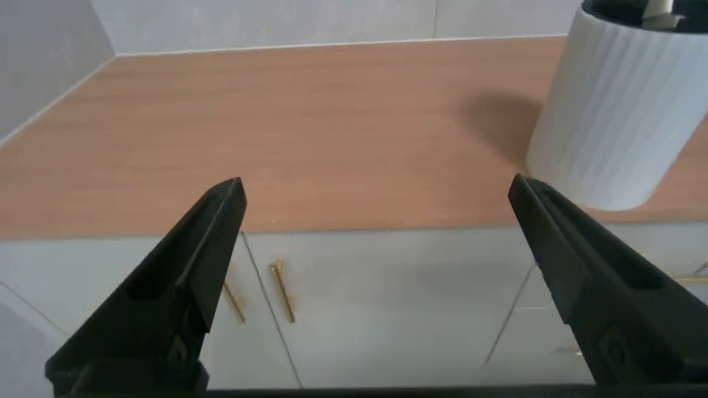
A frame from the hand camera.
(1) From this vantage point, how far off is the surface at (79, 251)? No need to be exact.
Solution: The distance between the lens and the surface at (79, 251) is 456 mm.
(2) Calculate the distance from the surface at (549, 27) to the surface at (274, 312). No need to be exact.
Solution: The vector from the surface at (549, 27) to the surface at (274, 312) has a length of 822 mm.
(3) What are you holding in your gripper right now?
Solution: Nothing, the gripper is empty.
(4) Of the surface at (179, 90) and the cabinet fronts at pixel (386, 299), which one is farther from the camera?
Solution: In this photo, of the cabinet fronts at pixel (386, 299) and the surface at (179, 90), the more distant one is the surface at (179, 90).
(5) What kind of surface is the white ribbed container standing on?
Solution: A wood-toned countertop.
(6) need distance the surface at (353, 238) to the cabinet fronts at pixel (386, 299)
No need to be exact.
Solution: Going straight from the surface at (353, 238) to the cabinet fronts at pixel (386, 299) covers 158 mm.
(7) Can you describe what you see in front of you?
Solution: A wood-toned counter sits above pale cabinet fronts with gold-coloured handles, with a light grey wall behind it. A white ribbed container stands on the right side of the counter, with something pale sticking up out of it. My two black gripper fingers are in the foreground.
